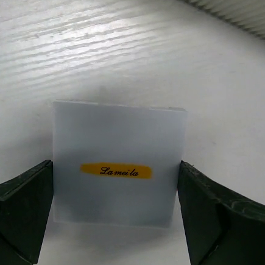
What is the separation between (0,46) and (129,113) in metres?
0.085

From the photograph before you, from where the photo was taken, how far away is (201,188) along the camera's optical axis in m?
0.100

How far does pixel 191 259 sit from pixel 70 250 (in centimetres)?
10.0

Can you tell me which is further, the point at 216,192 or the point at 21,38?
the point at 21,38

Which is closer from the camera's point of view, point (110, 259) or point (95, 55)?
point (95, 55)

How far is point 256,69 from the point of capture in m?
0.170

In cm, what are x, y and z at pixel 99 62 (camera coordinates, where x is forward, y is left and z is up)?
(15.0, 2.1, 4.4)

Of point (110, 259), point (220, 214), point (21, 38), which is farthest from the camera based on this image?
point (110, 259)

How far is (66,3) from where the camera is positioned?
0.139m

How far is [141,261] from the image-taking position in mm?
188

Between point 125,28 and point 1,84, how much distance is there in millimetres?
82

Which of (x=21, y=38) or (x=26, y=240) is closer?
(x=26, y=240)

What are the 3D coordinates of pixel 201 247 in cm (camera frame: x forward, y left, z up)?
(9.9, -2.9, -4.8)

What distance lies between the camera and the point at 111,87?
154 mm

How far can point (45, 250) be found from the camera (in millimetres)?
171

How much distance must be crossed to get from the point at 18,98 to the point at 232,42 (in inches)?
5.65

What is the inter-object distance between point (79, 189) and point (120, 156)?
33mm

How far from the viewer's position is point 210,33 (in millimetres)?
159

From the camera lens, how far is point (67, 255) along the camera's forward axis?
17.5 cm

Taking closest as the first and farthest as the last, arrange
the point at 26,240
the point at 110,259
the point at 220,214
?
the point at 220,214, the point at 26,240, the point at 110,259

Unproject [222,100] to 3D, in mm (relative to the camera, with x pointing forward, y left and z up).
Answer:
(170, -63, 23)

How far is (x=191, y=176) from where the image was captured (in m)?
0.116

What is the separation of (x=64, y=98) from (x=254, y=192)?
0.163 meters
